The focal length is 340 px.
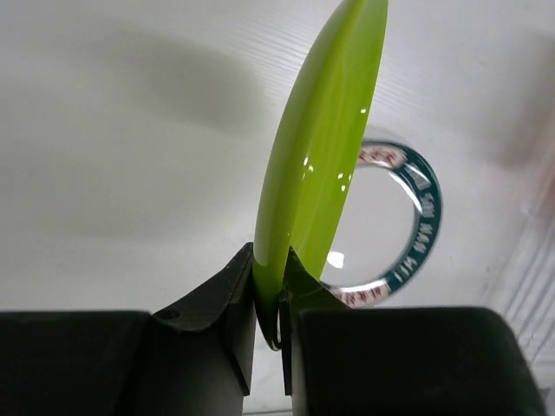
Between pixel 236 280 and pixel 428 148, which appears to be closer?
pixel 236 280

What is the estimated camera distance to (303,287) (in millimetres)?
92

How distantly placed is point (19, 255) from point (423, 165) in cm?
35.5

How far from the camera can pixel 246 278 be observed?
100mm

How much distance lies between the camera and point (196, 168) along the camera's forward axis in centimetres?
27.7

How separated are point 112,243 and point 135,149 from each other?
81 mm

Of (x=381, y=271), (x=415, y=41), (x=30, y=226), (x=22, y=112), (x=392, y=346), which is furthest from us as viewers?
(x=381, y=271)

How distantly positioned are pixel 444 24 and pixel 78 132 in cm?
31.9

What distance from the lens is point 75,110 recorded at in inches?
9.34

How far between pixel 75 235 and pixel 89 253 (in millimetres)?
18

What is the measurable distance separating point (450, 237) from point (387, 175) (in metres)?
0.132

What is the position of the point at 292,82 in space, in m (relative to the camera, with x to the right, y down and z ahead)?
(0.010, -0.107, 0.277)

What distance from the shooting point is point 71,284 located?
0.278 m

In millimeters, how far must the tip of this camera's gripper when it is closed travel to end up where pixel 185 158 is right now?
153

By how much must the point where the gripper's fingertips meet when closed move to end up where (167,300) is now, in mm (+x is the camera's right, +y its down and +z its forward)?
(-97, 64, 160)

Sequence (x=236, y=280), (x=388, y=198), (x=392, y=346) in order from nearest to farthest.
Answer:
(x=392, y=346)
(x=236, y=280)
(x=388, y=198)

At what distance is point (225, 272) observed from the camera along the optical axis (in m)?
0.105

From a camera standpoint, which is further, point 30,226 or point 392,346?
point 30,226

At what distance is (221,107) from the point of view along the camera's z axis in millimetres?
267

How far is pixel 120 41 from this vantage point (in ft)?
0.760

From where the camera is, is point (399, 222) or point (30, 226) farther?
point (399, 222)

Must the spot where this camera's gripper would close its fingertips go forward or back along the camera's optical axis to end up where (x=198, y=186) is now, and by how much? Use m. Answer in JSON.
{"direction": "forward", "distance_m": 0.133}

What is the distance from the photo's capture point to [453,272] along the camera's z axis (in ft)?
1.360

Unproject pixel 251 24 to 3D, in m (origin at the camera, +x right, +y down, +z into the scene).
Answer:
(-0.022, -0.142, 0.254)

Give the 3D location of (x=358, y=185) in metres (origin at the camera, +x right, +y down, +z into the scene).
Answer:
(0.075, -0.026, 0.322)

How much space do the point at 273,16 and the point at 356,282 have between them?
0.262 m

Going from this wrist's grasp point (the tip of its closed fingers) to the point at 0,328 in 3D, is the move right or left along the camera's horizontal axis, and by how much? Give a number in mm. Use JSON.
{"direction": "left", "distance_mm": 21}
